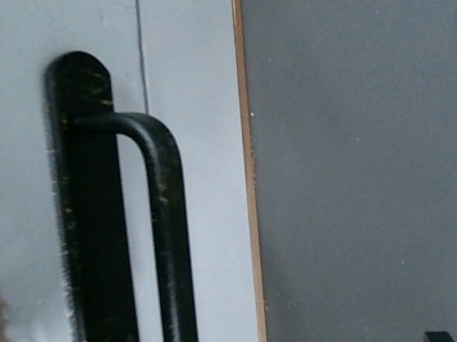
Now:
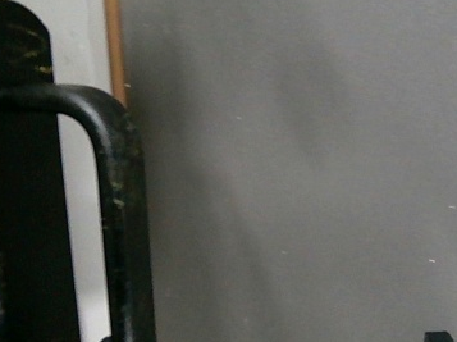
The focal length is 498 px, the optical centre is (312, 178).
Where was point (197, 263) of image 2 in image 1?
[318, 276]
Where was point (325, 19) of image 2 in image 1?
[438, 47]
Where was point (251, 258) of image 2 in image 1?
[370, 270]
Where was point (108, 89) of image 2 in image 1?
[239, 118]
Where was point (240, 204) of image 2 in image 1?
[359, 219]
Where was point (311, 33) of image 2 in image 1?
[425, 60]
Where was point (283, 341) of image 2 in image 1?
out of view
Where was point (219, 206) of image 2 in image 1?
[339, 223]
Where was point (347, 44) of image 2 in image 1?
out of view
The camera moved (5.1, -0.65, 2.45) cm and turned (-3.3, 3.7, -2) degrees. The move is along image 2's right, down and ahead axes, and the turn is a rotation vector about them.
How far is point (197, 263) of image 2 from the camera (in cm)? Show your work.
Same point in image 1: (318, 276)
Lens distortion: small
With the camera's turn undone = (318, 276) rotated by (3.3, -3.7, 2) degrees = (283, 246)
Parallax in x = 283 - 197 = 86 px
Pixels from centre = 283 - 312 = -29 px
Depth = (focal length * move right - pixels from centre * move ahead) / parallax = (498 * 5.1 - (-29) * 2.45) / 86 = (2539.8 - (-71.05)) / 86 = 2610.85 / 86 = 30.4 cm
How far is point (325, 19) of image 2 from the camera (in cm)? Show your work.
Same point in image 1: (438, 47)
Lens distortion: small
With the camera's turn undone = (438, 47) rotated by (3.3, -3.7, 2) degrees = (411, 22)
Parallax in x = 411 - 325 = 86 px
Pixels from centre = 411 - 312 = 99 px
Depth = (focal length * move right - pixels from centre * move ahead) / parallax = (498 * 5.1 - 99 * 2.45) / 86 = (2539.8 - 242.55) / 86 = 2297.25 / 86 = 26.7 cm
